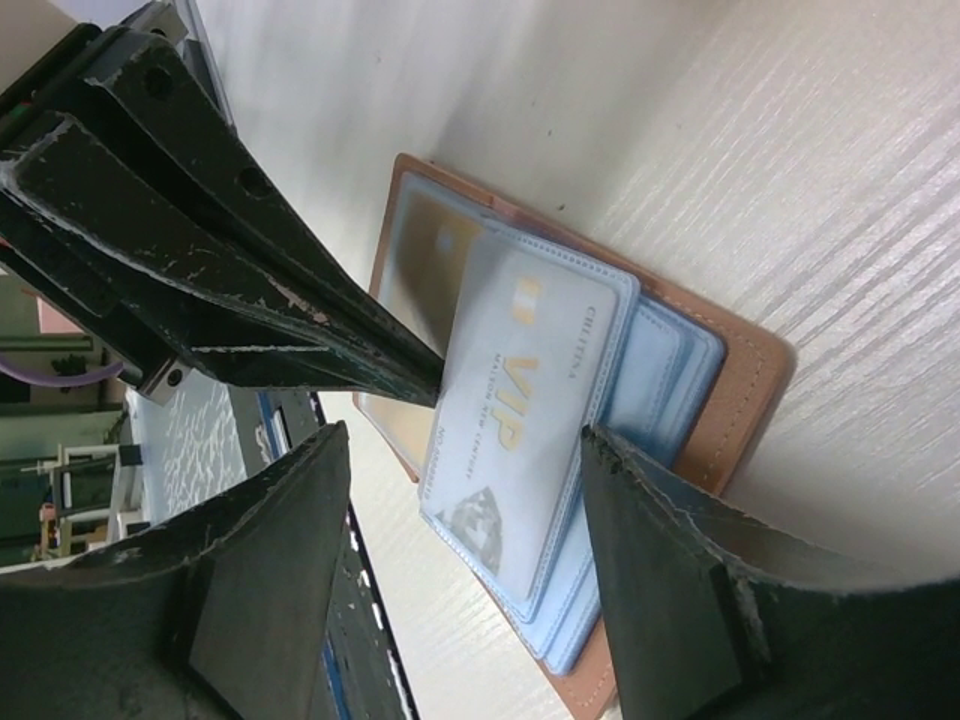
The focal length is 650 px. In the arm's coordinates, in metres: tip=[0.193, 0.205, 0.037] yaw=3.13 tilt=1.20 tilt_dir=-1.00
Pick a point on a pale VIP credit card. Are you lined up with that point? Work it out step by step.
Pale VIP credit card: pixel (513, 407)
Going straight down, the gripper lands at: (544, 428)
Offset right in the picture ≈ -0.012 m
Offset up in the picture ≈ 0.005 m
Picture right, in the arm's axes = (cos(yaw), sin(yaw)) = (cos(3.13), sin(3.13)) = (-1.000, 0.012)
Picture up, in the arm's axes = (-sin(yaw), cos(yaw)) = (-0.012, -1.000)
Move = offset right × picture right + offset up × picture up = -0.012 × (-1.000, 0.012) + 0.005 × (-0.012, -1.000) = (0.012, -0.005) m
Target = tip + move = (0.193, 0.205) + (0.012, -0.005) = (0.205, 0.200) m
Length of the move = √(0.012² + (-0.005)²) = 0.013 m
Lined up (within 0.02 m)? 0.013 < 0.02, so yes
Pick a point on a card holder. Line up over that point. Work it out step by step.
Card holder: pixel (746, 375)
Going straight down, the gripper lands at: (544, 428)
Offset right in the picture ≈ 0.051 m
Offset up in the picture ≈ 0.014 m
Picture right, in the arm's axes = (cos(yaw), sin(yaw)) = (cos(3.13), sin(3.13)) = (-1.000, 0.012)
Picture up, in the arm's axes = (-sin(yaw), cos(yaw)) = (-0.012, -1.000)
Move = offset right × picture right + offset up × picture up = 0.051 × (-1.000, 0.012) + 0.014 × (-0.012, -1.000) = (-0.051, -0.013) m
Target = tip + move = (0.193, 0.205) + (-0.051, -0.013) = (0.142, 0.192) m
Length of the move = √((-0.051)² + (-0.013)²) = 0.053 m
Already lined up (within 0.02 m)? 0.053 ≥ 0.02, so no
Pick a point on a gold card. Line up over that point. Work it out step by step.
Gold card: pixel (417, 248)
Going straight down, the gripper lands at: (544, 428)
Offset right in the picture ≈ -0.066 m
Offset up in the picture ≈ 0.055 m
Picture right, in the arm's axes = (cos(yaw), sin(yaw)) = (cos(3.13), sin(3.13)) = (-1.000, 0.012)
Picture up, in the arm's axes = (-sin(yaw), cos(yaw)) = (-0.012, -1.000)
Move = offset right × picture right + offset up × picture up = -0.066 × (-1.000, 0.012) + 0.055 × (-0.012, -1.000) = (0.065, -0.056) m
Target = tip + move = (0.193, 0.205) + (0.065, -0.056) = (0.258, 0.149) m
Length of the move = √(0.065² + (-0.056)²) = 0.086 m
Already lined up (within 0.02 m)? 0.086 ≥ 0.02, so no
